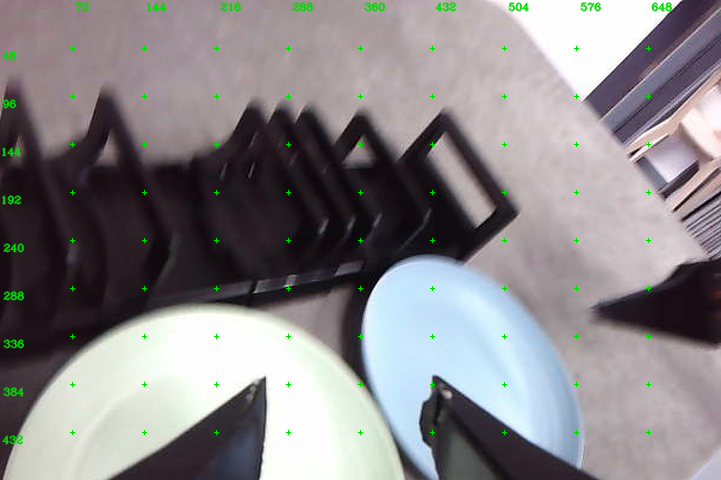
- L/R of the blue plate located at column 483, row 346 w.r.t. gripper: right
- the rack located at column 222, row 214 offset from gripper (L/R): left: 0.087 metres
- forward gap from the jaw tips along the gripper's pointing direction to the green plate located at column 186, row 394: 0.156 metres
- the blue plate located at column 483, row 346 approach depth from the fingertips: 0.296 metres
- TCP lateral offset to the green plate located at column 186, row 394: left: 0.093 metres
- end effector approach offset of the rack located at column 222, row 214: 0.251 metres
